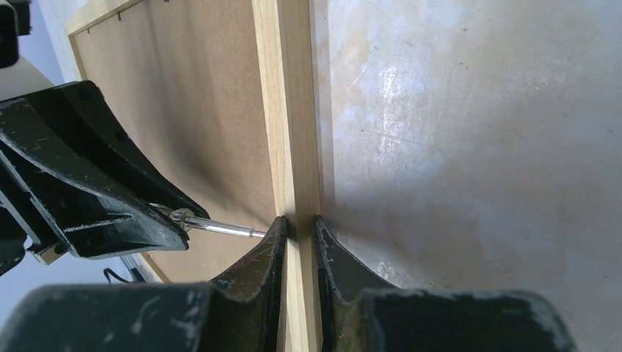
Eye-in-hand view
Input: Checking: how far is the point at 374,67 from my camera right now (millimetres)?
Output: Roughly 106 mm.
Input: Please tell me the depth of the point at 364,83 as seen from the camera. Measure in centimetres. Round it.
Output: It's about 11 cm away.
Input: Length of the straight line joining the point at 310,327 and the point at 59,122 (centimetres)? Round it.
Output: They're about 19 cm apart.
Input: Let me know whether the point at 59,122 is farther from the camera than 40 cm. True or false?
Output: false
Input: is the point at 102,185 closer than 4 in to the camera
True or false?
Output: false
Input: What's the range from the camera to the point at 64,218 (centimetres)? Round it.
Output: It's roughly 19 cm from the lens.
